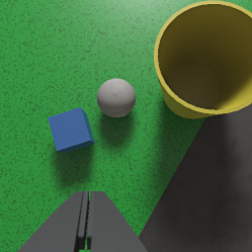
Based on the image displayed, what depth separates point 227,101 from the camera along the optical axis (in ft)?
0.966

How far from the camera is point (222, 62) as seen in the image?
1.016 ft

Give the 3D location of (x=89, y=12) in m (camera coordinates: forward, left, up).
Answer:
(0.356, 0.042, 0.130)

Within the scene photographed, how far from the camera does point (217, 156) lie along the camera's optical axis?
1.073 feet

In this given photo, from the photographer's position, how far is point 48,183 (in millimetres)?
329

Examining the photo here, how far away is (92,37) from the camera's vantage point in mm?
351

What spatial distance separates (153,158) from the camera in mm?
329

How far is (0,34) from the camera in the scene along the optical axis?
35.7cm

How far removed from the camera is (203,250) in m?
0.314

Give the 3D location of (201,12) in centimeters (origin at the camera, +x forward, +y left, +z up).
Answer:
(25.5, -6.2, 9.3)

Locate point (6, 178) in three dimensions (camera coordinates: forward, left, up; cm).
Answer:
(33.2, 12.7, -5.6)

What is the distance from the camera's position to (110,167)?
329 mm
